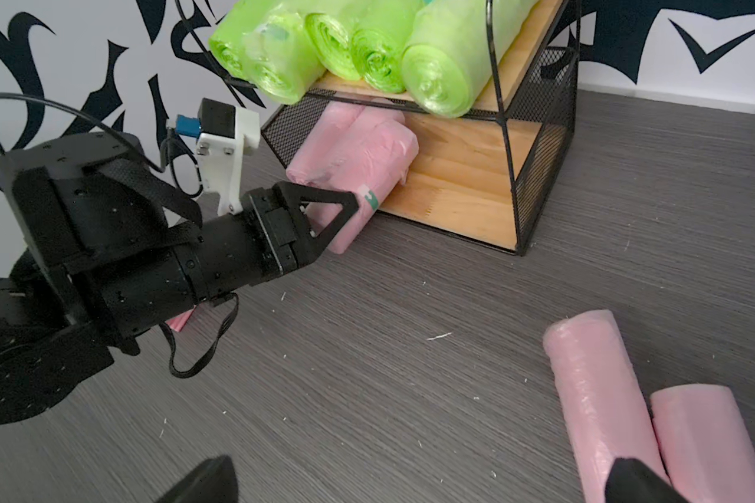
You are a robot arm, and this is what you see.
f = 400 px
**Question:** Suppose the picture is reflected across a vertical line. Would the pink roll @ column 596, row 382 then sit to the right or left of the green-labelled roll @ column 337, row 13?
**Answer:** left

**Question:** Suppose a caption reads 'the green-labelled roll @ column 337, row 13 appears on the right side of the pink roll @ column 596, row 382'. Is the caption in error?
**Answer:** yes

